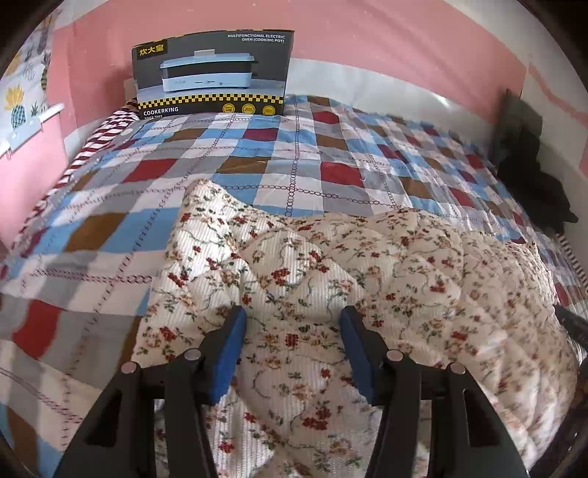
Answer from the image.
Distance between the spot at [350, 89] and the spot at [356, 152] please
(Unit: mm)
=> 406 millimetres.
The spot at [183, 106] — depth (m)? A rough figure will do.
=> 0.47 metres.
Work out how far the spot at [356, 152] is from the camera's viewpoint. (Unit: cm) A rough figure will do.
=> 43 centimetres.
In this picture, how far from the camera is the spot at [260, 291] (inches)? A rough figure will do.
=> 5 inches.
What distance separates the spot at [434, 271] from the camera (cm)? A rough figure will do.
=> 12 centimetres.
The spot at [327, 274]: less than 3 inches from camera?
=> No.
